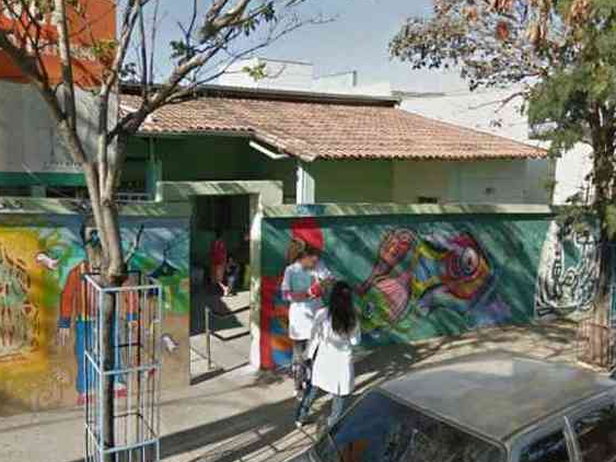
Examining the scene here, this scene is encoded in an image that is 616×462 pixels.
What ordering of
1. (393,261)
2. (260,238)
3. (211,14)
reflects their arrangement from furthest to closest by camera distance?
(393,261) > (260,238) > (211,14)

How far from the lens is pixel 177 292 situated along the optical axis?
21.7 ft

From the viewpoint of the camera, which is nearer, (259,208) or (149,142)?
(259,208)

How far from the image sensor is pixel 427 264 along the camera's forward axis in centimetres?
898

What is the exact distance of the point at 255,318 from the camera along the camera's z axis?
24.0ft

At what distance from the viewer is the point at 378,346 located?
8538 millimetres

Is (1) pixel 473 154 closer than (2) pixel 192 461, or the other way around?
(2) pixel 192 461

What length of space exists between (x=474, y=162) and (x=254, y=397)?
393 inches

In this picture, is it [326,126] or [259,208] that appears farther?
[326,126]

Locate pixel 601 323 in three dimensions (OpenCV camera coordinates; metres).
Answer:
(4.12, 1.30, 8.23)

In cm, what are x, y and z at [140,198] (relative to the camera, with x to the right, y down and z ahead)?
(-309, -60, 1036)

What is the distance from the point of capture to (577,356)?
8.62 m

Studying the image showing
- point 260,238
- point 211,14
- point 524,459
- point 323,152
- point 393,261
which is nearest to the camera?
point 524,459

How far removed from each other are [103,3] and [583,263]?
9.73 m

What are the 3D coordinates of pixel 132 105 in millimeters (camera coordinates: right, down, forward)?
(-3523, -2518, 11309)

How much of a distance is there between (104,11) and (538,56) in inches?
253

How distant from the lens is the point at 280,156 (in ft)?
37.5

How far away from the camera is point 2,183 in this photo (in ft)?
25.8

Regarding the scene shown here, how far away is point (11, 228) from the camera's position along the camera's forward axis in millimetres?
5608

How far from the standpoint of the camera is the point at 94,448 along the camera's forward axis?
4151 millimetres

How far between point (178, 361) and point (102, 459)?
2.99 metres

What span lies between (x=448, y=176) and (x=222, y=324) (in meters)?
7.78

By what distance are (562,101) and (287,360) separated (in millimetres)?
4806
